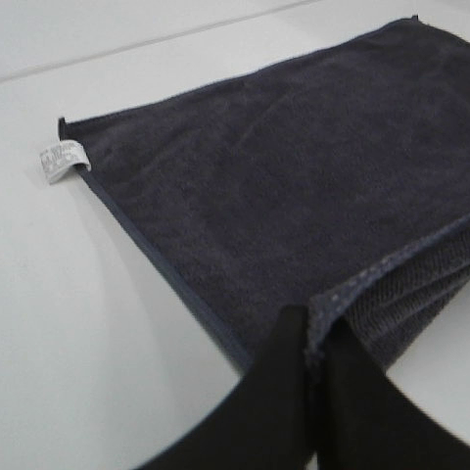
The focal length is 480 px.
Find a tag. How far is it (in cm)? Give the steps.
Location: (56, 160)
Edge pixels: (43, 167), (85, 152)
Size in the image = √((85 - 43)² + (167 - 152)²) = 45 px
Actual size ≈ 2.6 cm
Depth = focal length · actual size / size in the image = 480 · 2.6 / 45 = 27.7 cm
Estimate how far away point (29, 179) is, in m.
0.294
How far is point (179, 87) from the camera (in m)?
0.376
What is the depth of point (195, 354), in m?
0.207
